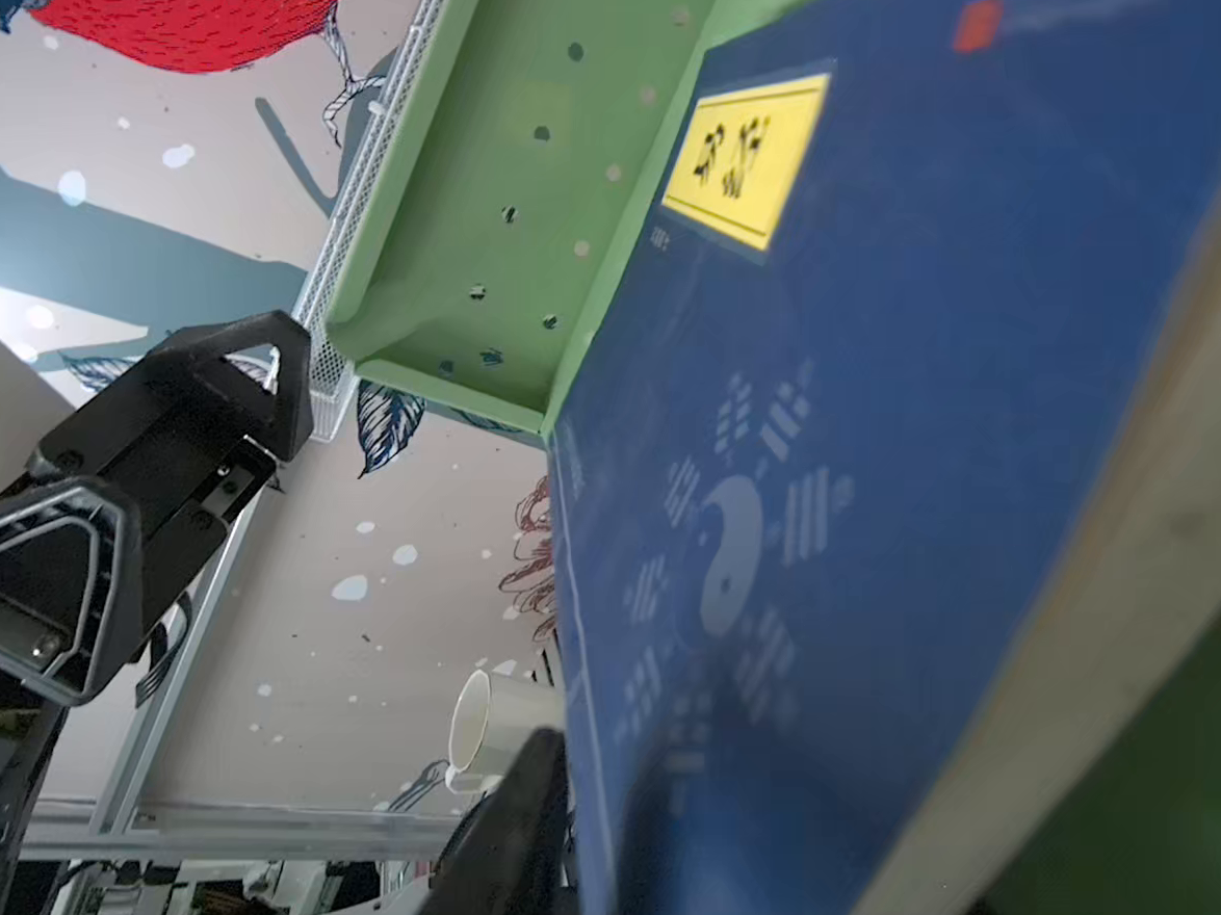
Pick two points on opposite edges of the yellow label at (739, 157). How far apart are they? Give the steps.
Physical size ~ 3.6 cm
Opposite edges: (712, 228), (768, 85)
Size in pixels = sqrt((768 - 712)**2 + (228 - 85)**2) = 154 px
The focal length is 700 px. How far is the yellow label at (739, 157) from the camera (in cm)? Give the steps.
Distance from the camera = focal length * physical size / size in pixels = 700 * 3.6 / 154 = 16.4 cm
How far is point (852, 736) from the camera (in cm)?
7.3
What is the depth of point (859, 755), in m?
0.07
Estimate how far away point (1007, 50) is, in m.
0.07
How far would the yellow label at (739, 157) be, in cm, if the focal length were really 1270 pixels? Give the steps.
Distance from the camera = focal length * physical size / size in pixels = 1270 * 3.6 / 154 = 29.7 cm
